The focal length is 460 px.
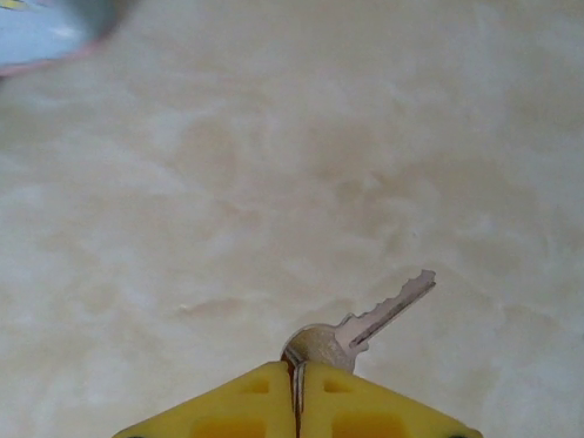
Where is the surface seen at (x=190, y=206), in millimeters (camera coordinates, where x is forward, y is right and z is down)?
(154, -34, -4)

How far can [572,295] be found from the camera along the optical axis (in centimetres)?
15.8

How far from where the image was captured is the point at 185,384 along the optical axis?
15.0cm

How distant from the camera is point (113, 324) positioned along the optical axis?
150mm

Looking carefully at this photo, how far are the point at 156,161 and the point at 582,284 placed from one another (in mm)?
151

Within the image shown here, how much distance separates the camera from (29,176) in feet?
0.50

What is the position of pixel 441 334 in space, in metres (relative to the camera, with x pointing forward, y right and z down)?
(0.155, 0.050, 0.039)

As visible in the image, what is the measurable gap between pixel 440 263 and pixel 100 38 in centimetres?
13.9

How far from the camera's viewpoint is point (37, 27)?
13.3 centimetres

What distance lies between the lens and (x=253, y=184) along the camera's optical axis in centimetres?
15.6

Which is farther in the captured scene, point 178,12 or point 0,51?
point 178,12

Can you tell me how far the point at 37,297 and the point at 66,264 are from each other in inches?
0.55

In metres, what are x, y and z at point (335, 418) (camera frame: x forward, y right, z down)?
(0.071, 0.007, 0.030)

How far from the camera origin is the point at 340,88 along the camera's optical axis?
0.525ft

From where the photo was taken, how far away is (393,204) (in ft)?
0.52

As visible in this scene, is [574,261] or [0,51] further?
[574,261]

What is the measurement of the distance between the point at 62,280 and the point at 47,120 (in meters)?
0.05

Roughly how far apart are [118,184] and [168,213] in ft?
0.06

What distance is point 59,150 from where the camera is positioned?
0.503ft

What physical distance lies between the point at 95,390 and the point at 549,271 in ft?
0.51
